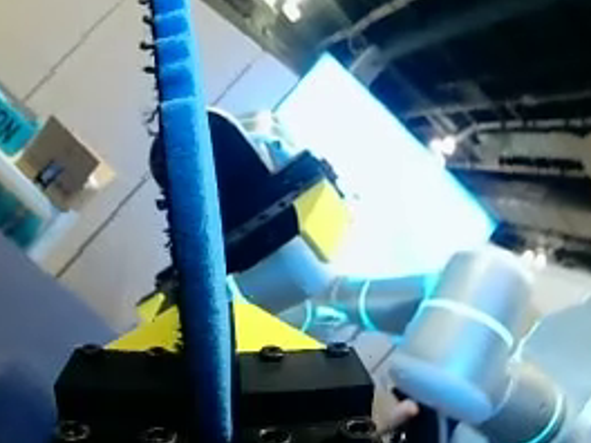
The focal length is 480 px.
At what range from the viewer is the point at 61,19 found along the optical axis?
2.136 m

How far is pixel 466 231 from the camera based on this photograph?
193.7 centimetres

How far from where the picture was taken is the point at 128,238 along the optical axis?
89.12 inches

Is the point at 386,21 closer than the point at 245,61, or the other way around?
the point at 245,61

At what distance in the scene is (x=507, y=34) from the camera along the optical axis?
478.6 cm

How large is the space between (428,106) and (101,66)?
554.0 cm

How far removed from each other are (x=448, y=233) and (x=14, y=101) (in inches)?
73.56

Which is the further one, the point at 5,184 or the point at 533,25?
the point at 533,25

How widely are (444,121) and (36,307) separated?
265.18 inches

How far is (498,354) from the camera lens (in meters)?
0.465

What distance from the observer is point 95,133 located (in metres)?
2.210

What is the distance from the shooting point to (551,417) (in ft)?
1.749

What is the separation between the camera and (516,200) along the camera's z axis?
6.769 metres

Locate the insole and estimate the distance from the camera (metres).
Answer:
[186,220], 0.074 metres

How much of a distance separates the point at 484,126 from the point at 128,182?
5508 millimetres

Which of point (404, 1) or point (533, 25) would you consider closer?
point (533, 25)

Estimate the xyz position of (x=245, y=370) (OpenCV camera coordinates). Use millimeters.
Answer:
(-9, 29, 87)

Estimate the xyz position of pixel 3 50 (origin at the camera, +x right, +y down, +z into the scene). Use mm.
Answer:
(-1575, -875, 2082)
